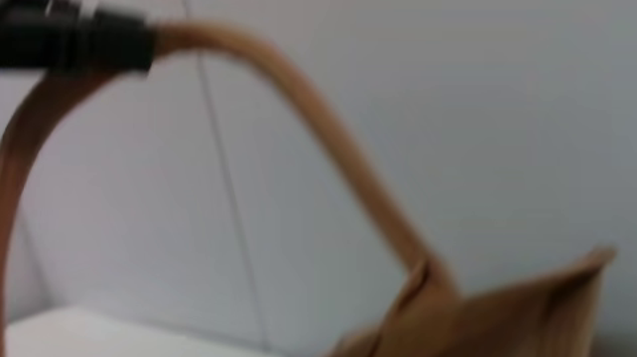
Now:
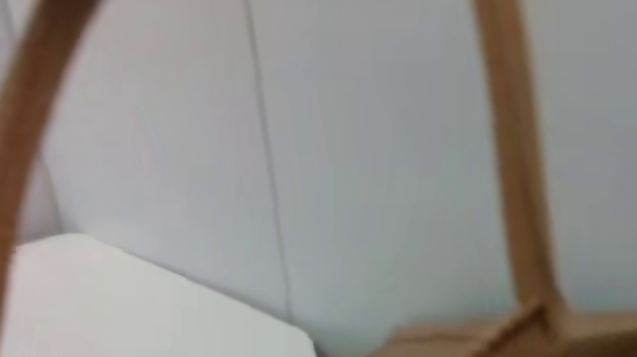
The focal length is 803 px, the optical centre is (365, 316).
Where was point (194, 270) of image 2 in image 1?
[177, 321]
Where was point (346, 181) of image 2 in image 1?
[304, 214]
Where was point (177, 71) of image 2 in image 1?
[147, 141]
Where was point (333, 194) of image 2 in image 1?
[294, 228]
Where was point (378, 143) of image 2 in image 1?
[327, 176]
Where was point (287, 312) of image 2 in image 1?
[265, 345]
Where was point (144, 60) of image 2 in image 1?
[117, 136]
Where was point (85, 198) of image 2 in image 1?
[70, 273]
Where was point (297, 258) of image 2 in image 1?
[268, 292]
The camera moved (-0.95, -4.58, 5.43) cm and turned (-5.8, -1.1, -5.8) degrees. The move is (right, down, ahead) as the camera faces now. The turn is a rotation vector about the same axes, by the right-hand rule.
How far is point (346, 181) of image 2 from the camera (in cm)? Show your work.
In image 1: (304, 214)
Lens distortion: small
Without the rotation = (304, 214) rotated by (5.8, 1.1, 5.8) degrees = (333, 125)
Parallax in y = 125 - 181 = -56 px
Pixels from centre = 125 - 316 = -191 px
Depth = (focal length * move down - pixels from centre * move ahead) / parallax = (803 * (-4.58) - (-191) * 5.43) / (-56) = (-3677.74 - (-1037.13)) / (-56) = -2640.61 / (-56) = 47.2 cm
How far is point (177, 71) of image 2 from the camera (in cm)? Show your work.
In image 1: (147, 141)
Lens distortion: small
Without the rotation = (147, 141) rotated by (5.8, 1.1, 5.8) degrees = (181, 34)
Parallax in y = 34 - 71 = -37 px
Pixels from centre = 34 - 316 = -282 px
Depth = (focal length * move down - pixels from centre * move ahead) / parallax = (803 * (-4.58) - (-282) * 5.43) / (-37) = (-3677.74 - (-1531.26)) / (-37) = -2146.48 / (-37) = 58.0 cm
